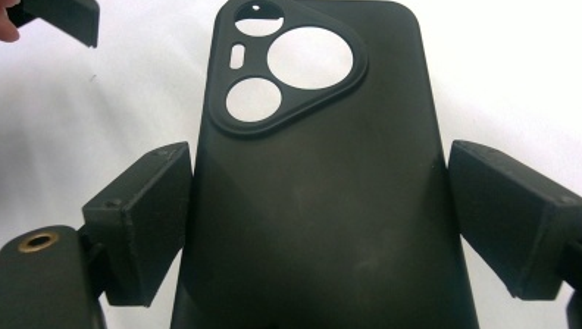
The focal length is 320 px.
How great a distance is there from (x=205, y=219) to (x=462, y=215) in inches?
2.80

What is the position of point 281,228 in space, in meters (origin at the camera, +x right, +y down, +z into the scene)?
(-0.002, 0.017, 0.085)

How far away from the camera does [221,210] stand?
8.8cm

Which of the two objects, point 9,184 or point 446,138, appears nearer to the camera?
point 446,138

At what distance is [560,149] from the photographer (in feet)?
0.620

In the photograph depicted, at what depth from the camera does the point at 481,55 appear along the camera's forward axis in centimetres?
23.6

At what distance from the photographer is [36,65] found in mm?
328

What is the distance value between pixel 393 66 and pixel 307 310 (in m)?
0.079

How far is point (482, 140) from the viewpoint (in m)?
0.201

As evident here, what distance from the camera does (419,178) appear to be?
90mm

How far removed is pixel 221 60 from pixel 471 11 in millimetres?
253

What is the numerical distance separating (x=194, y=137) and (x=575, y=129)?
255mm

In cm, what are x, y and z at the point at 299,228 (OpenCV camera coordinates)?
(0.2, 1.7, 8.5)

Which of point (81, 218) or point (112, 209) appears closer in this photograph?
point (112, 209)

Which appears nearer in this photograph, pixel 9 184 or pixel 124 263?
pixel 124 263

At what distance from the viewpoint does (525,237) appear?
0.067 meters

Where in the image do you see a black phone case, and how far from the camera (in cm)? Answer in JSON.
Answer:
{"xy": [316, 203], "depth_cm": 8.7}

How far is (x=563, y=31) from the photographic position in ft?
0.765
